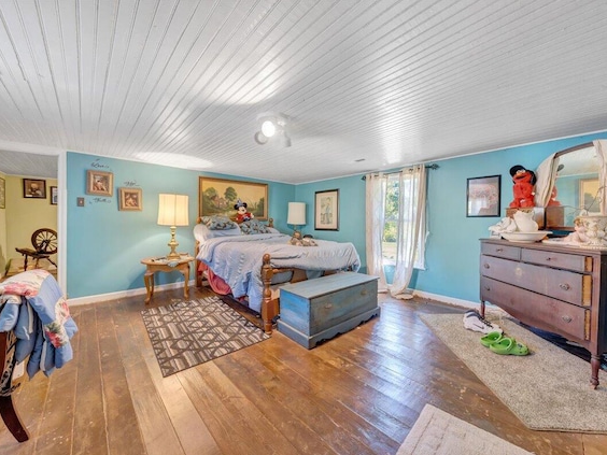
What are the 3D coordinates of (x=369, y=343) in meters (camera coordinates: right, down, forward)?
(0.66, 1.14, 2.33)

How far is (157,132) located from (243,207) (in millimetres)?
2228

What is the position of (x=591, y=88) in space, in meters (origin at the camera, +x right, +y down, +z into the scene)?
(2.01, -0.97, 1.62)

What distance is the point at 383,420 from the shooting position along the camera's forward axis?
143 centimetres

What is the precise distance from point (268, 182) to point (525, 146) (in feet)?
14.2

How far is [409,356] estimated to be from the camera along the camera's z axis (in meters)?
2.10

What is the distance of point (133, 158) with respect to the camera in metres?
3.69

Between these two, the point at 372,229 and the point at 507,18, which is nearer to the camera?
the point at 507,18

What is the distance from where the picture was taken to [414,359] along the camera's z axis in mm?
2046

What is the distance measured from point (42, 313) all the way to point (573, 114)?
3.88 m

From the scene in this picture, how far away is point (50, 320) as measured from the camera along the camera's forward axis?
3.63ft

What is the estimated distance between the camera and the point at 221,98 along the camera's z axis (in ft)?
6.04

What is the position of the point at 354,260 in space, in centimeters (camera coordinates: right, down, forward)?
(75, 49, 347)

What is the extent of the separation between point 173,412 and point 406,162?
157 inches

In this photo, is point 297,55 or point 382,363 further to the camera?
point 382,363

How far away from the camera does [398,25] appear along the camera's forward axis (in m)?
1.12

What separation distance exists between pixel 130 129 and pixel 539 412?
4.06m

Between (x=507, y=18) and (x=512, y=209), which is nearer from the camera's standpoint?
(x=507, y=18)

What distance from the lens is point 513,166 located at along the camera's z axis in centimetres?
286

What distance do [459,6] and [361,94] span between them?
0.78 m

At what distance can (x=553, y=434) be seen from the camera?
1.31 meters

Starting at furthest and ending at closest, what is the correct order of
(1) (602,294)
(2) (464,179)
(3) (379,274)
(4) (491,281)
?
(3) (379,274)
(2) (464,179)
(4) (491,281)
(1) (602,294)

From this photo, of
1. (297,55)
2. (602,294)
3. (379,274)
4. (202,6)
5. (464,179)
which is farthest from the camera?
(379,274)
